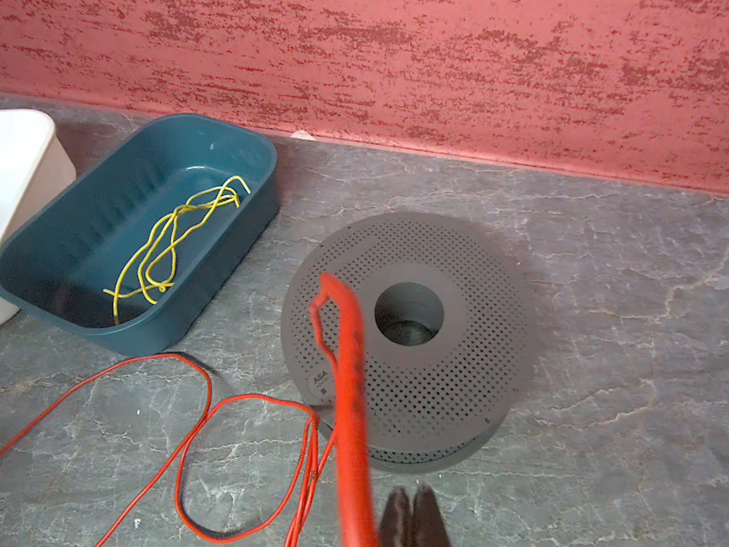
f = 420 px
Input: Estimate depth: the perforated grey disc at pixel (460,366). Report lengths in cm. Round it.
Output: I'd estimate 30 centimeters.
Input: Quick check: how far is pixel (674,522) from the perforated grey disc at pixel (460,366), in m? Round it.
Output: They're about 0.20 meters apart.
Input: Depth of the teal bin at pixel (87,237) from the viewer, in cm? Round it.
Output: The depth is 45 centimeters.
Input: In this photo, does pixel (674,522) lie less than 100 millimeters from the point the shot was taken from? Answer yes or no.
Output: No
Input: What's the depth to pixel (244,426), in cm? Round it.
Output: Estimated at 36 centimeters.
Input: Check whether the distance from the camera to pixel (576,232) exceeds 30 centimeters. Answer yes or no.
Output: Yes
